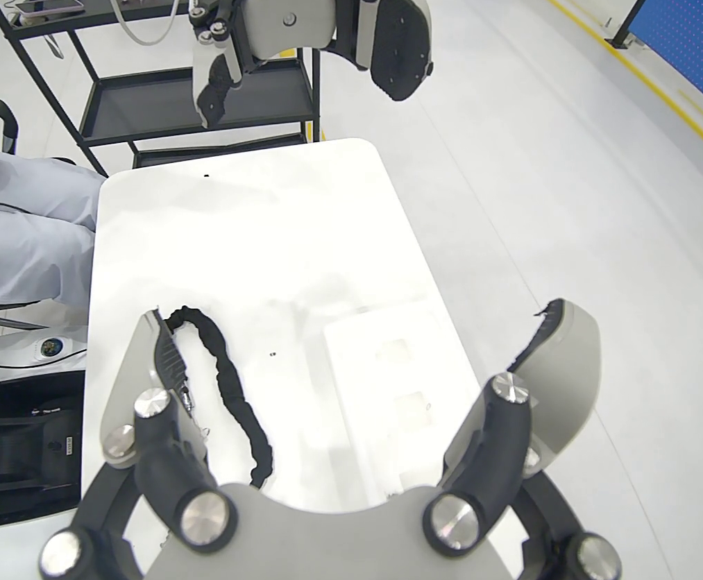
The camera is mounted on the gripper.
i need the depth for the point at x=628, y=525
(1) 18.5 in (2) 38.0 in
2
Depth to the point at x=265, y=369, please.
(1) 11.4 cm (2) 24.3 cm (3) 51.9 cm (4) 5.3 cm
3
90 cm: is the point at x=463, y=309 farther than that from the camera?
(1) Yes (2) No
1
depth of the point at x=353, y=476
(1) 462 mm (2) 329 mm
1
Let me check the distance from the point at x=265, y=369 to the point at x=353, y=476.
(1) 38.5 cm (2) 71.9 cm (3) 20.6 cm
3
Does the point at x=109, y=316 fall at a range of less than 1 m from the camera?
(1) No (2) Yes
2
